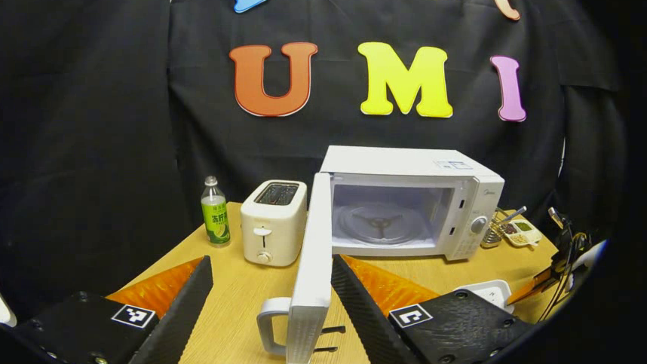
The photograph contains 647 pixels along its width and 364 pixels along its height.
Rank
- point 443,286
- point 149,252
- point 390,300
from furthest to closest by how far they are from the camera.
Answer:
1. point 149,252
2. point 443,286
3. point 390,300

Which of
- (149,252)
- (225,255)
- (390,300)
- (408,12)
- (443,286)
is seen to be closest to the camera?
(390,300)

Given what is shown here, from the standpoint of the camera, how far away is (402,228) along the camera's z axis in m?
0.595

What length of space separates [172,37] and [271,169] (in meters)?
0.701

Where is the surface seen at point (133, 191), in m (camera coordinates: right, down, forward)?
(-0.626, 0.059, 0.625)

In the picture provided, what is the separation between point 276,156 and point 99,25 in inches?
31.77

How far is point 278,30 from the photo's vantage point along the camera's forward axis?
661 millimetres

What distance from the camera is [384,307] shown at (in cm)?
9.3

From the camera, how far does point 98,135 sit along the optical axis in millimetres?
471

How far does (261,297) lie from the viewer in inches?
16.15

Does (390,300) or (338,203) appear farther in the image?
(338,203)

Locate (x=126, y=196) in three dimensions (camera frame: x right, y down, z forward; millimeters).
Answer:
(-643, 78, 602)

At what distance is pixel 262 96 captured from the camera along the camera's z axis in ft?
2.399

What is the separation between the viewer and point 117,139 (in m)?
0.533

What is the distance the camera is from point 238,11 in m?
0.620

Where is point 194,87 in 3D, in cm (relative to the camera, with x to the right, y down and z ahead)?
(-44.4, -37.3, 68.8)

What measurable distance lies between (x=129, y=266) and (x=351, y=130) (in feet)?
3.288

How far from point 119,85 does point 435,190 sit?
3.195ft

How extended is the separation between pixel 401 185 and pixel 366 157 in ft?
0.474

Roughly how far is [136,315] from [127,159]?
773mm

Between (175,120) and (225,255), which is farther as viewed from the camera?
(175,120)

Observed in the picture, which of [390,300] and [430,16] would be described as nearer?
[390,300]

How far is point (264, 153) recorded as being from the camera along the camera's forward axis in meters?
0.787
